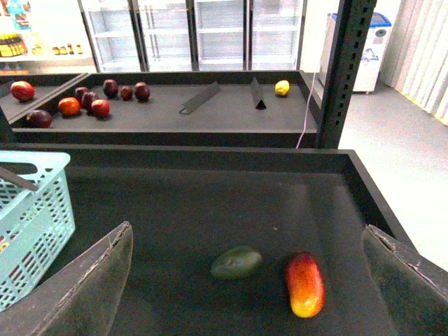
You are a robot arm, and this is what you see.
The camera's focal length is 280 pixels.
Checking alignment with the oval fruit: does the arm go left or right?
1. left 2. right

2. right

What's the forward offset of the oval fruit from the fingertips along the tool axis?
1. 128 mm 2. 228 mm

2. 228 mm

